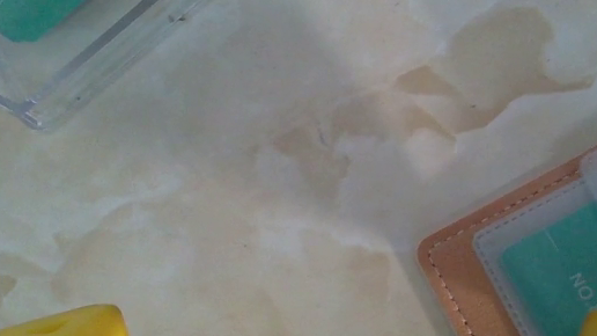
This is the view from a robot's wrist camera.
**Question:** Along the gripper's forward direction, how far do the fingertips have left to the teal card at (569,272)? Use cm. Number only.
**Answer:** 0.8

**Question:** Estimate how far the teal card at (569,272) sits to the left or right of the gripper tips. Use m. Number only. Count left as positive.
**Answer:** -0.047

